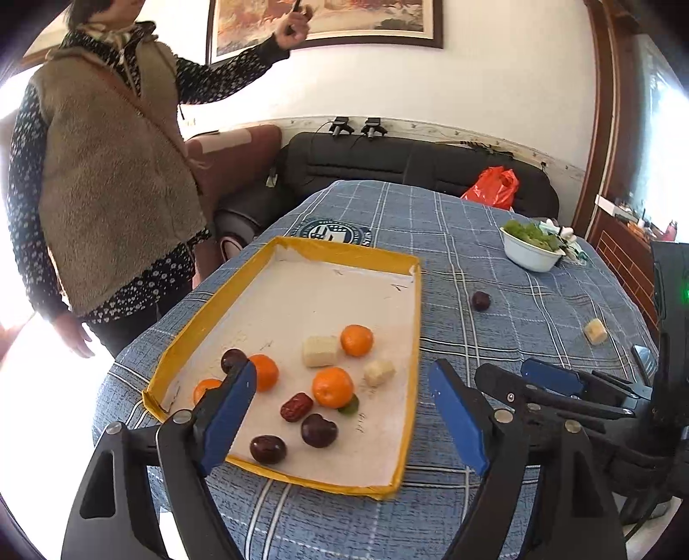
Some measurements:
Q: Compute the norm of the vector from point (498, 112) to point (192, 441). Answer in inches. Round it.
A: ~79 inches
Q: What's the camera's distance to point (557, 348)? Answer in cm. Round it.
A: ~28 centimetres
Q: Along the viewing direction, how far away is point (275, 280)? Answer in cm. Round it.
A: ~38 centimetres
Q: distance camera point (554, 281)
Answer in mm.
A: ~400 millimetres
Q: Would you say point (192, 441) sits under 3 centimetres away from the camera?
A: No
